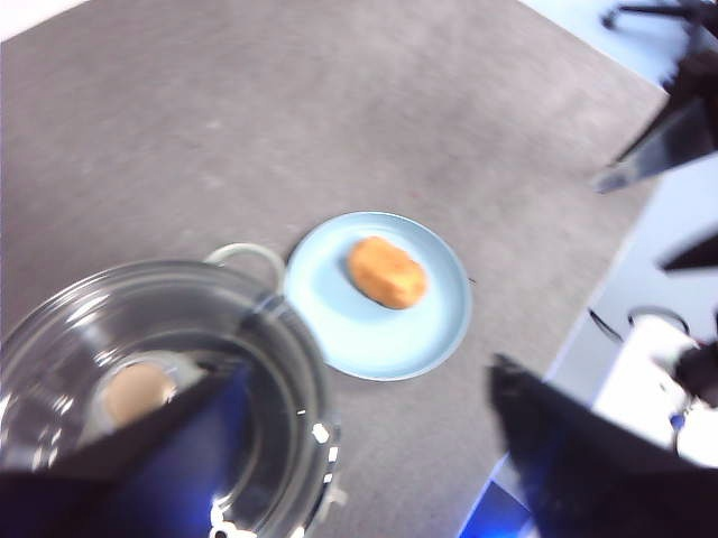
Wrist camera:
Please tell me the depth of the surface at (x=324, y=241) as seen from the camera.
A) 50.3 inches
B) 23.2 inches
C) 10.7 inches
B
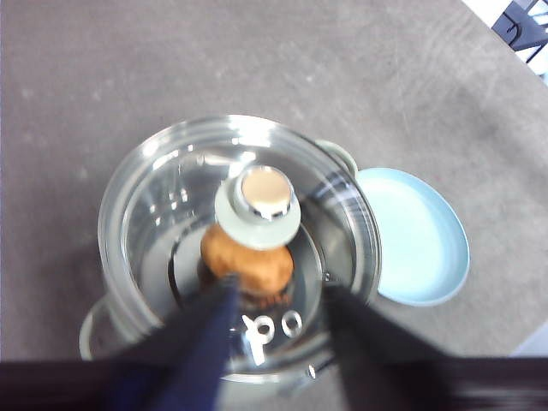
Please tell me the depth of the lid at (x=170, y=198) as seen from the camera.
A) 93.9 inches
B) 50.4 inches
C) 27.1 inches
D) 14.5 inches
D
